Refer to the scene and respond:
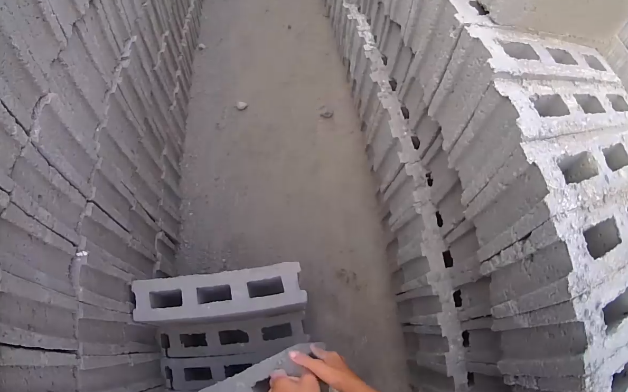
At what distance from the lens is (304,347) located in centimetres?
58.6

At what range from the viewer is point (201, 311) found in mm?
661

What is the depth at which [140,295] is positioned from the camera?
2.166ft

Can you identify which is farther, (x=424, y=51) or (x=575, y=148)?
(x=424, y=51)

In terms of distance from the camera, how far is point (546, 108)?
13.87 inches

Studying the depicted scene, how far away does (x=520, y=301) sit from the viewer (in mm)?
351

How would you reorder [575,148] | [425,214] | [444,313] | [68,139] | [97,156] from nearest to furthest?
[575,148] → [68,139] → [97,156] → [444,313] → [425,214]

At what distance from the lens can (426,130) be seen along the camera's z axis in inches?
28.85

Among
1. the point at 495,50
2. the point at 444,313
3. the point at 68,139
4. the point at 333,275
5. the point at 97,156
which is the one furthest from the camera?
the point at 333,275

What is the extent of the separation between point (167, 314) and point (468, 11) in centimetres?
83.5

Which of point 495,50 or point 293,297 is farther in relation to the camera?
point 293,297

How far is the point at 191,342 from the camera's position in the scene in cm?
82.3

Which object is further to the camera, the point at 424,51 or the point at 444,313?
the point at 444,313

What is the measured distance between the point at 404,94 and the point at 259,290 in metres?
0.618

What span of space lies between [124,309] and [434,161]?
0.797 meters

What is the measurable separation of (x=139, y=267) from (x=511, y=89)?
92.5 cm

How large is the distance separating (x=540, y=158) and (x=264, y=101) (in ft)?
4.375

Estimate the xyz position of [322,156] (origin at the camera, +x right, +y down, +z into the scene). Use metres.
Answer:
(0.035, -0.162, 1.321)

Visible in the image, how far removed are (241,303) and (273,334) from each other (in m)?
0.228

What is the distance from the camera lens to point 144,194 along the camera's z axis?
0.846 m

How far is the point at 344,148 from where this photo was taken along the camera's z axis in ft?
4.392

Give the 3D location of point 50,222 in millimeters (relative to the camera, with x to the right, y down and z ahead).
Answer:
(-417, 57, 391)

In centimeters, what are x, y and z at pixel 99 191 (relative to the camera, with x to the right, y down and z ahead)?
(-43.4, 0.2, 55.8)
